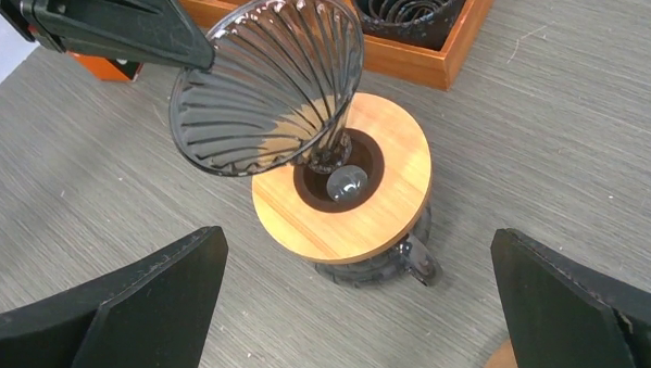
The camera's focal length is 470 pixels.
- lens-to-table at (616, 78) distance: 0.38 m
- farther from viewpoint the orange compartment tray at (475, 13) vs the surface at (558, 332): the orange compartment tray at (475, 13)
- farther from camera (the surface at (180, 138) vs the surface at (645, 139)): the surface at (645, 139)
